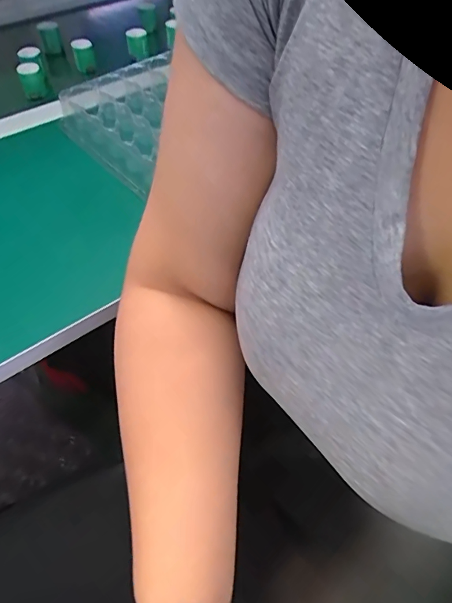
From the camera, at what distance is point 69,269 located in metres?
0.709

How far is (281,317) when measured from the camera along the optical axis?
228 mm

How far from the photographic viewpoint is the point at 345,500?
0.464 m

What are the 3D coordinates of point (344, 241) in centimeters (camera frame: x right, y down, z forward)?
(5.3, -2.7, 19.8)

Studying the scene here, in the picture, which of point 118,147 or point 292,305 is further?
point 118,147

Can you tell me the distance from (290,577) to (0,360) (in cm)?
53.2

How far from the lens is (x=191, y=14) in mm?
216

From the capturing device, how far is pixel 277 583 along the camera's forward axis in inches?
16.98

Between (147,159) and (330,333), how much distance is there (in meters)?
0.352

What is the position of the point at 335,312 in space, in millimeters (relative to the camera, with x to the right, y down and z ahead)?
(52, 5, 210)

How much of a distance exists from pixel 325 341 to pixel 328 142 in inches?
3.66

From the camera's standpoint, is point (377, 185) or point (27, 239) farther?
point (27, 239)

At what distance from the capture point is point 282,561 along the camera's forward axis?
441 millimetres

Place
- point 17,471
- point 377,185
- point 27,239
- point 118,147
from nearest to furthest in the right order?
point 377,185
point 118,147
point 27,239
point 17,471

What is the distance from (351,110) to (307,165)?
0.029 m

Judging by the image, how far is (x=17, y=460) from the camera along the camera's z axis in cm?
77.1

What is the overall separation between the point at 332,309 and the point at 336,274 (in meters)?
0.018

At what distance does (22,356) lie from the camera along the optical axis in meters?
0.362

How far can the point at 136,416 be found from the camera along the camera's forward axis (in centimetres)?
28.4

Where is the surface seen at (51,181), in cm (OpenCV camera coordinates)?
(-24.2, -16.6, 61.0)

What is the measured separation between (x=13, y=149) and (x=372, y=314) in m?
0.514

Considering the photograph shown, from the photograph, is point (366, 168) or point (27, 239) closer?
point (366, 168)

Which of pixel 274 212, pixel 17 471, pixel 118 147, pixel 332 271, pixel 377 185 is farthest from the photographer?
pixel 17 471
